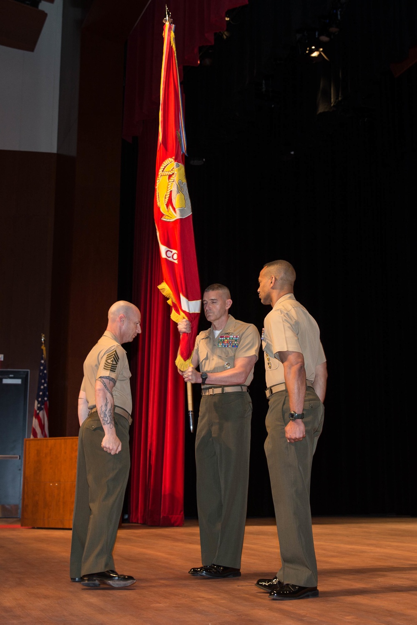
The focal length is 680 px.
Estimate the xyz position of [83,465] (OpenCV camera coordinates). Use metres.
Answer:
(-0.59, 0.73, 3.25)

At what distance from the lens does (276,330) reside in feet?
9.93

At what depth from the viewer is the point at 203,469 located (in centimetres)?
360

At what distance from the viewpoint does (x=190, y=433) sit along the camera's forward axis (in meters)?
8.37

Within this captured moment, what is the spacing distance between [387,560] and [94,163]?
5090 millimetres

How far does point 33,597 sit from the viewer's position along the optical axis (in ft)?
9.68

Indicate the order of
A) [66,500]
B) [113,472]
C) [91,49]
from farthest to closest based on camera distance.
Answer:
[91,49] > [66,500] > [113,472]

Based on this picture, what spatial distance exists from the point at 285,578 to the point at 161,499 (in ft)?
14.0

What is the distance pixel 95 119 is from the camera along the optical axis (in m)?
7.50

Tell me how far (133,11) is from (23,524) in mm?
5334

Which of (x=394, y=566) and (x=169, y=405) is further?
(x=169, y=405)

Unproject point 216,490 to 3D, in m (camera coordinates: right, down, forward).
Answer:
(0.04, 0.93, 3.57)

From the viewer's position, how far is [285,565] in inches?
114

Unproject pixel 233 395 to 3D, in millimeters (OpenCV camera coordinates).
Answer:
(133, 438, 3600)

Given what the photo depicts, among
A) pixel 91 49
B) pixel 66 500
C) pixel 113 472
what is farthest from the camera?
pixel 91 49

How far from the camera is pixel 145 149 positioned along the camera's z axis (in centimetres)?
777

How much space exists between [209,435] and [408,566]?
1.41 meters

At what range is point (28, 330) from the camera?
8.32 meters

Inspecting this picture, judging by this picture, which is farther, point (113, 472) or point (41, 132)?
point (41, 132)

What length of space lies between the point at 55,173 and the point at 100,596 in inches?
262

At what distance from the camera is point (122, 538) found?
5.64 metres

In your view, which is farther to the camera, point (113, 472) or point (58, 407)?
point (58, 407)

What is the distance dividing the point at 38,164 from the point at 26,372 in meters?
2.67
